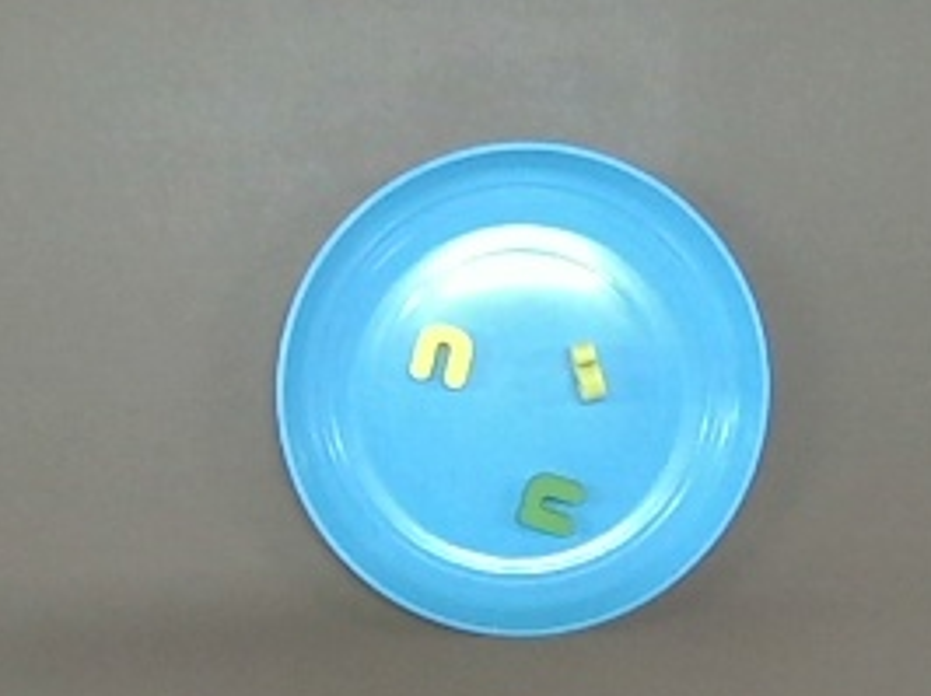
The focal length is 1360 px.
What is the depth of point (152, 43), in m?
0.54
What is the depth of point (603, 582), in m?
0.56
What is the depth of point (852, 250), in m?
0.56
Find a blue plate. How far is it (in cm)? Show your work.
Pixel: (526, 361)
Edge pixels: (278, 389), (768, 389)
Size in pixels = 768 - 278 = 490 px
Physical size ≈ 19.8 cm
Distance from the camera = focal length * physical size / size in pixels = 1360 * 19.8 / 490 = 55.0 cm
